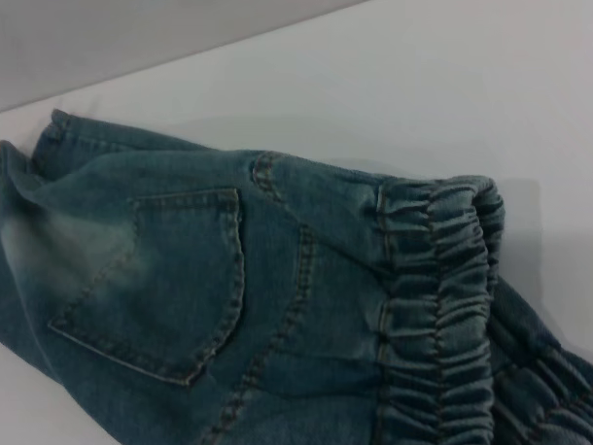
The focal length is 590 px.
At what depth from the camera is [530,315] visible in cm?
25.9

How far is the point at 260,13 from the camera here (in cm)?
41.6

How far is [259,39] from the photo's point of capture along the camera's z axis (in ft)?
1.425

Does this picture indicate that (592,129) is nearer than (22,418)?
Yes

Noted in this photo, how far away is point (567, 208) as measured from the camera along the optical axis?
0.273m

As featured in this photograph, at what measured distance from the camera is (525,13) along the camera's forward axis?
31.8cm

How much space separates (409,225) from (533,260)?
58mm

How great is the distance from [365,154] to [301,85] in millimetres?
81

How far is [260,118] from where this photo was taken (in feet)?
1.300

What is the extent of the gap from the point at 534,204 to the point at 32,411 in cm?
33.3

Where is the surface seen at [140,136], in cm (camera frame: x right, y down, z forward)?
(-11.7, -6.5, 44.5)

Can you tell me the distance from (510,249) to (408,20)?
0.162m

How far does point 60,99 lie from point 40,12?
0.122 metres

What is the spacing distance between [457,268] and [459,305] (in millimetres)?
17

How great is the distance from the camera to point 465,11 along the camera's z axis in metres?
0.340

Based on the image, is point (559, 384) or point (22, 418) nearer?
point (559, 384)

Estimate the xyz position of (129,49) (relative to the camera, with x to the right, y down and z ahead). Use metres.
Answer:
(-0.134, -0.140, 0.478)

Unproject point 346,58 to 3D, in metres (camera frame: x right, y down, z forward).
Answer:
(0.032, -0.105, 0.376)

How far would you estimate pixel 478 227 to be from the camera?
0.861ft

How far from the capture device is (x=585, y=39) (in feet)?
0.973
